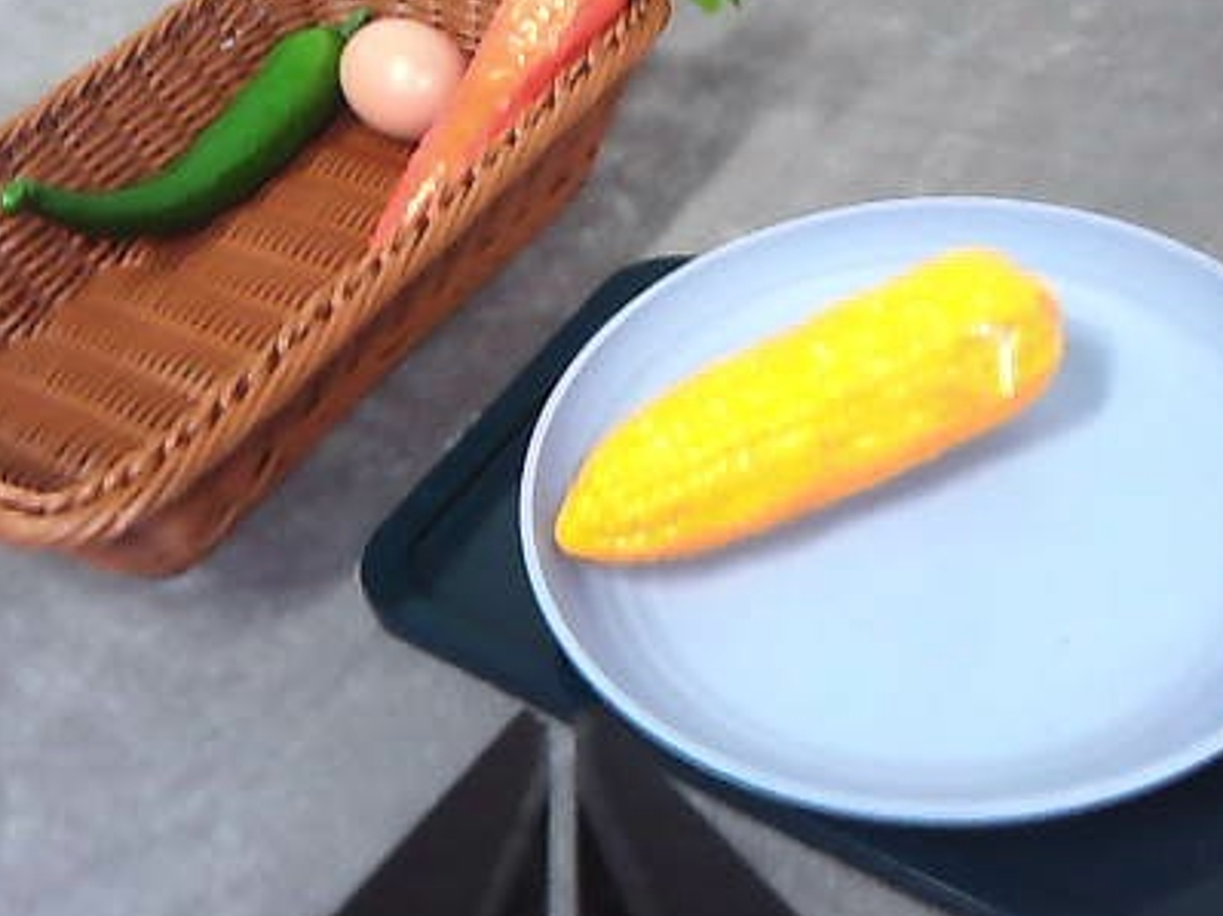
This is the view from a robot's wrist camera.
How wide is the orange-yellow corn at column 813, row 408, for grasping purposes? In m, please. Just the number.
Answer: 0.04
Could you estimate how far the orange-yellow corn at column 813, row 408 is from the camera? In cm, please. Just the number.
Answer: 33
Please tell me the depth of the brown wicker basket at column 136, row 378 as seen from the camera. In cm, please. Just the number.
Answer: 46
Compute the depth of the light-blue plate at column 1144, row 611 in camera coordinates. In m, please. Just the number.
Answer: 0.32
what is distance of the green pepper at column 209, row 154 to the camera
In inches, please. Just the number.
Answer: 20
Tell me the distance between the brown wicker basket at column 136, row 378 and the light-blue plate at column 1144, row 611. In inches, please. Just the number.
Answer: 12
